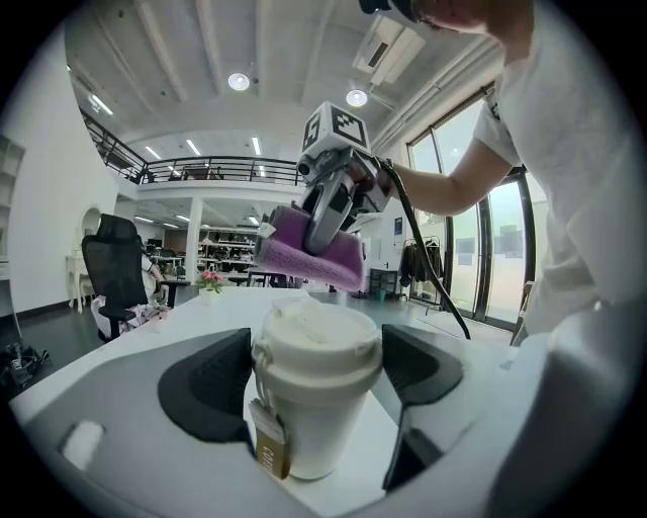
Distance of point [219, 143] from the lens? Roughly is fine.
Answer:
approx. 4.8 metres
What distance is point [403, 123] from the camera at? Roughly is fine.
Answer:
approx. 3.1 metres
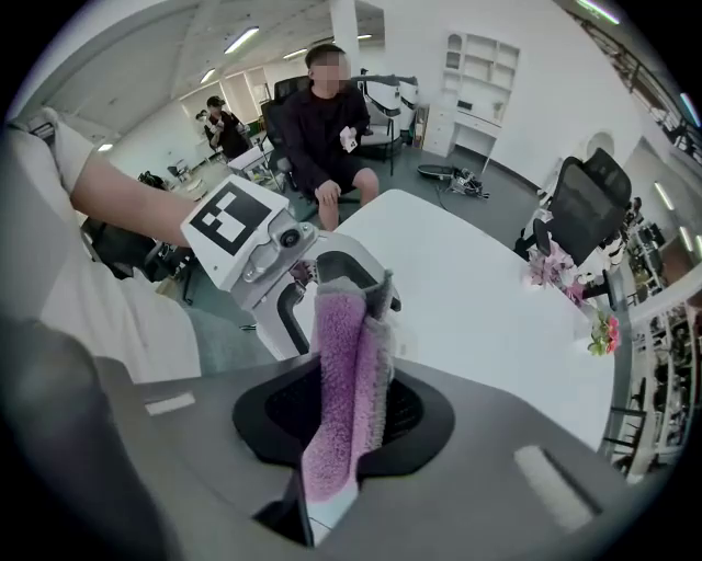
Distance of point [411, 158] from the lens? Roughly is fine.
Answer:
approx. 2.0 metres
